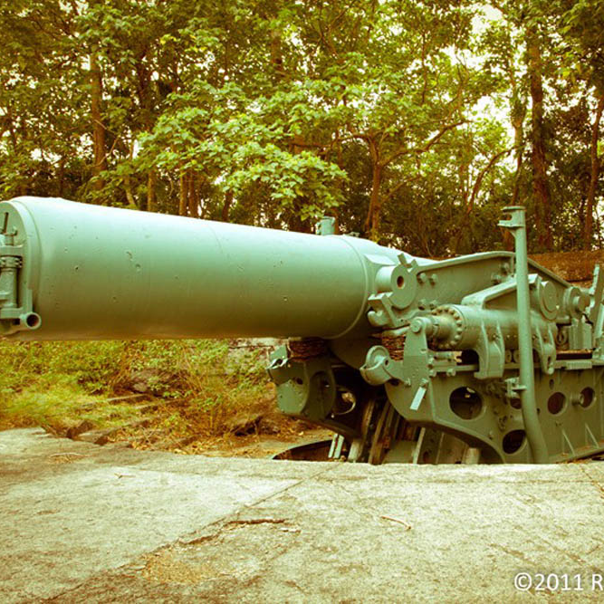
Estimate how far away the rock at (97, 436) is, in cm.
491.4
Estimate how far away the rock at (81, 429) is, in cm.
494.7
